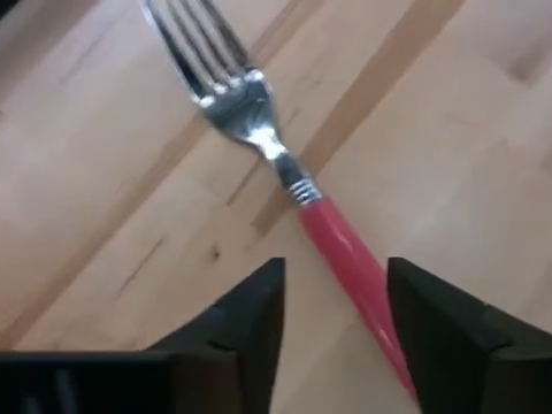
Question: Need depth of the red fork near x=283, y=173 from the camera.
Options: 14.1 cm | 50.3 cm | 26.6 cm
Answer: 14.1 cm

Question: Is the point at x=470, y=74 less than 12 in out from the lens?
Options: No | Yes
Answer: Yes

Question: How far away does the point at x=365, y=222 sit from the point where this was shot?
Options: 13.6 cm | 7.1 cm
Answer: 13.6 cm

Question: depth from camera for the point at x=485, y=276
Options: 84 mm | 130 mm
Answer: 130 mm

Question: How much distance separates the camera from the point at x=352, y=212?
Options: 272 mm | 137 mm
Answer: 137 mm

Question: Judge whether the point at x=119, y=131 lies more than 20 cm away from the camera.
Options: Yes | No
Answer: No

